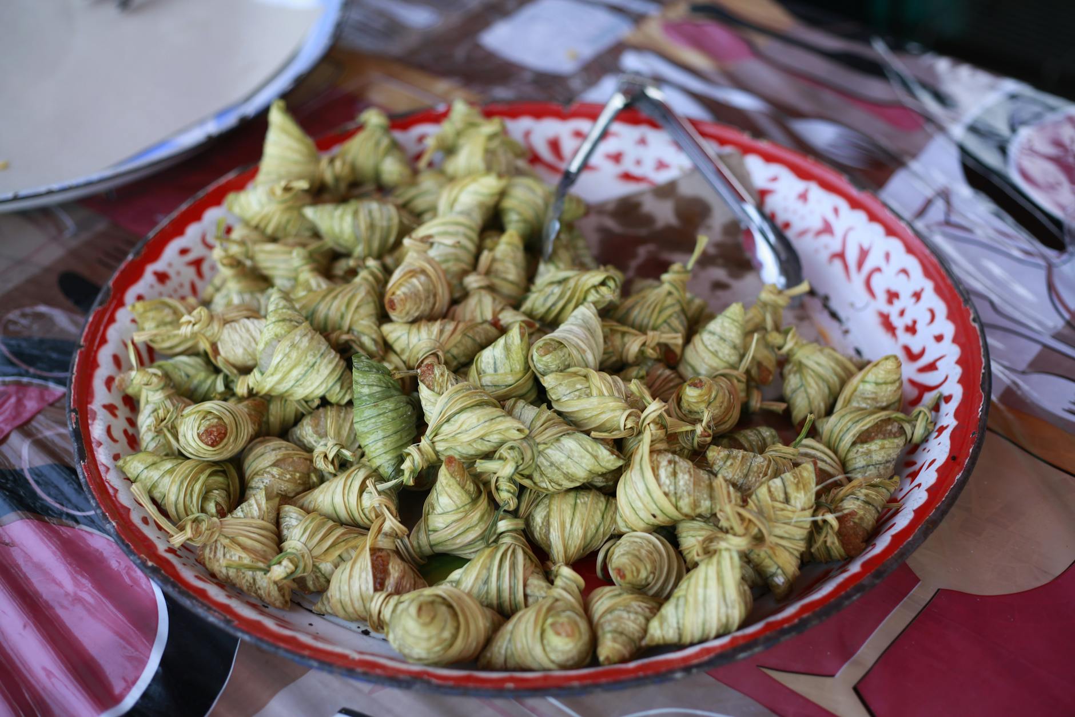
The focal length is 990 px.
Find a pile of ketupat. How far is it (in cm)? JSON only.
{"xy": [492, 418], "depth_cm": 41.8}
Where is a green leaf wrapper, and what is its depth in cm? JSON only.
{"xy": [784, 526], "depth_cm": 40.2}
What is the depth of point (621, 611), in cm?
39.1
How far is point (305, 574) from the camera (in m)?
0.417
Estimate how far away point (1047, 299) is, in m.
0.582
